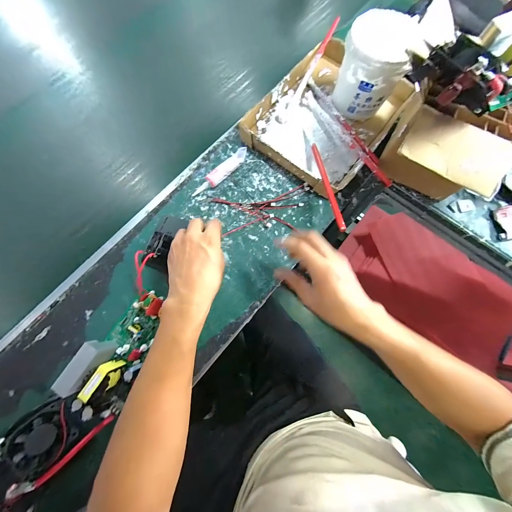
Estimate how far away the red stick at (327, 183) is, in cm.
38.2
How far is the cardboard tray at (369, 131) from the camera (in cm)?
46.0
